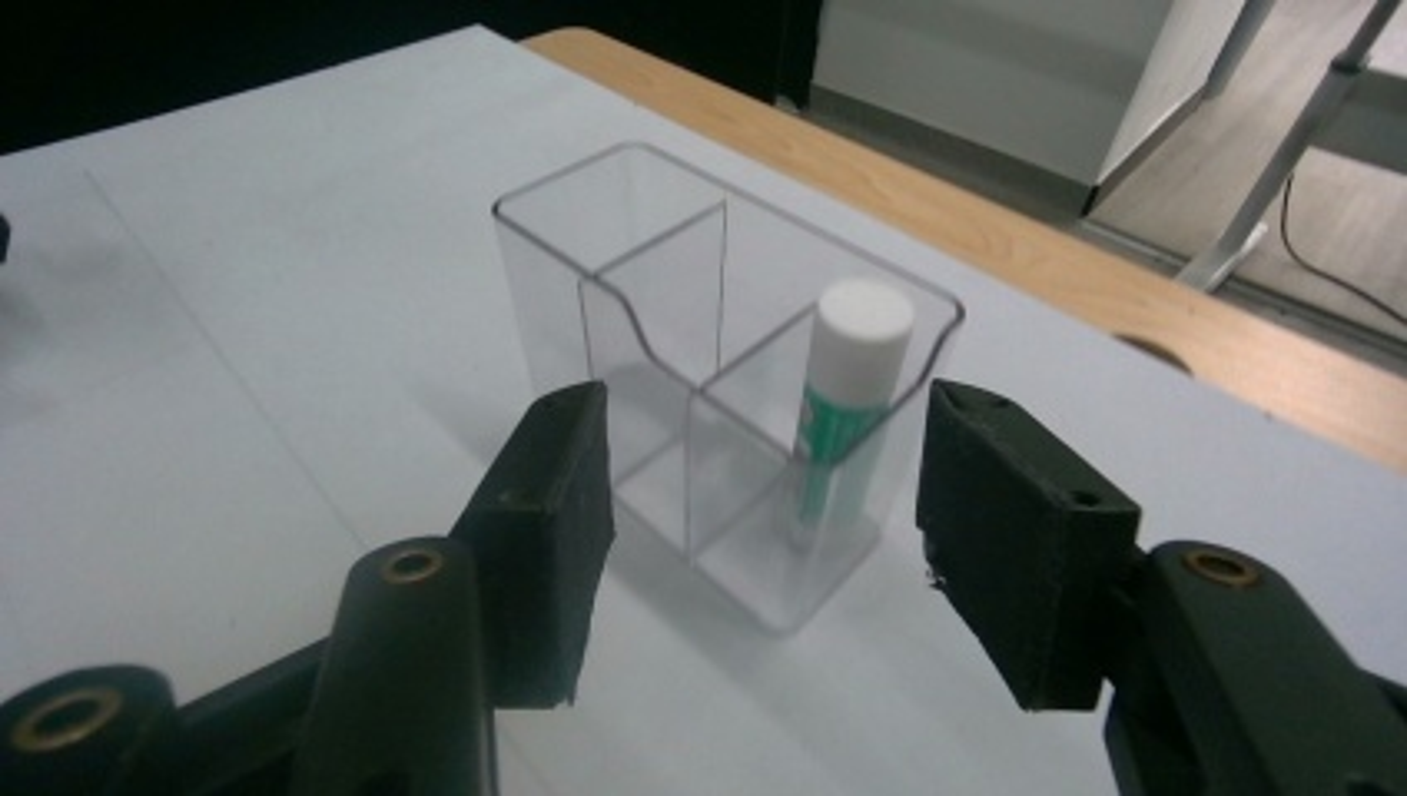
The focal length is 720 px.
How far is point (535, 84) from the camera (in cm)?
50.5
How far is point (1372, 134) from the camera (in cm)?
124.4
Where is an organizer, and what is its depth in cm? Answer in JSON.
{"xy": [671, 273], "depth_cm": 22.0}
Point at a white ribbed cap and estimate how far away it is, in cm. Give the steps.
Location: (861, 330)
Edges: (842, 404), (873, 281)
Apparent size = sqrt((873 - 842)^2 + (404 - 281)^2) = 127 px
True size: about 3.3 cm
Distance = focal length * true size / apparent size = 720 * 3.3 / 127 = 18.7 cm
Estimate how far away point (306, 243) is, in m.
0.371
